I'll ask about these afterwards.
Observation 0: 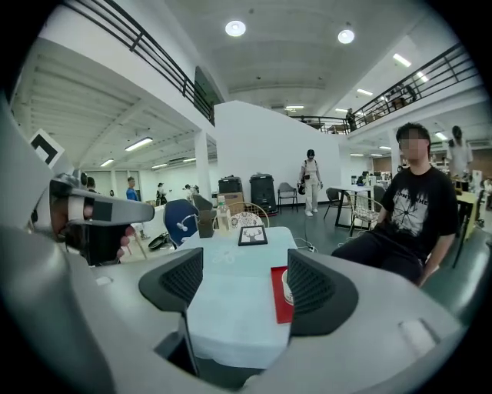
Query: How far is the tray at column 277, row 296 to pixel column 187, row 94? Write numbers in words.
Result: three hundred fifty-five centimetres
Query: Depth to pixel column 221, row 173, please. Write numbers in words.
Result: three hundred thirty-nine centimetres
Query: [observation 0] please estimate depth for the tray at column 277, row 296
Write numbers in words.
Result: twenty-six centimetres
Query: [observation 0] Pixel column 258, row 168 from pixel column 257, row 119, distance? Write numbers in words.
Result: one hundred forty-seven centimetres
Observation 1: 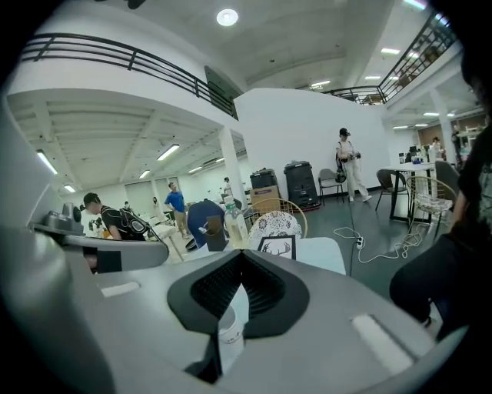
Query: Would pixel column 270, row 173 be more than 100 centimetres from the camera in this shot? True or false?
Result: true
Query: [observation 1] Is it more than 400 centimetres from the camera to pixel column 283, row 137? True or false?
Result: false
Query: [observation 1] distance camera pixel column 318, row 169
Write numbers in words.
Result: two hundred forty-eight centimetres
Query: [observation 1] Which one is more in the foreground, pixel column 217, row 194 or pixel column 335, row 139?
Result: pixel column 335, row 139
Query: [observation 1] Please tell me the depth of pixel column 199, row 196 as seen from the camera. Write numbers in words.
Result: five hundred twenty-nine centimetres
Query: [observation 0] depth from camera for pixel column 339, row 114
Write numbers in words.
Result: three hundred seventy-six centimetres
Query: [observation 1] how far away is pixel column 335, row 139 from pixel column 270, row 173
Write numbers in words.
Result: one hundred eighty-three centimetres
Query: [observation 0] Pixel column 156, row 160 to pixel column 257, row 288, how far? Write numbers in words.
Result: six hundred twenty centimetres
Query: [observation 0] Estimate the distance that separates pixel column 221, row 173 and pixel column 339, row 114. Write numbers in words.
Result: five hundred eighty-three centimetres
